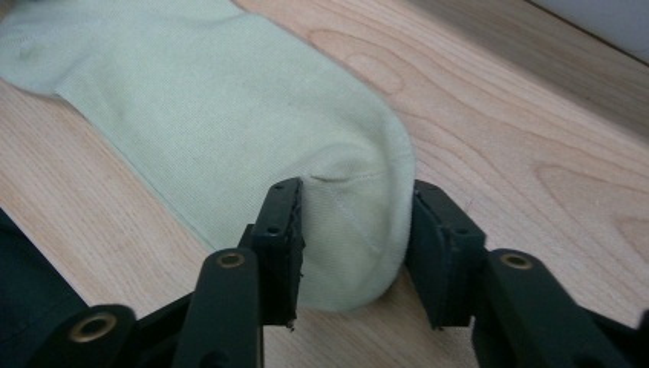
Estimate the true distance between the surface at (562, 174) and the surface at (512, 120).
0.9 inches.
Determine whether the surface at (456, 68) is positioned at a distance of less than 3 inches from the camera. (yes/no)
No.
Straight-line distance, the surface at (456, 68) to the surface at (441, 169)?
1.6 inches.
Depth estimate for the surface at (328, 117), please.
4.4 inches.
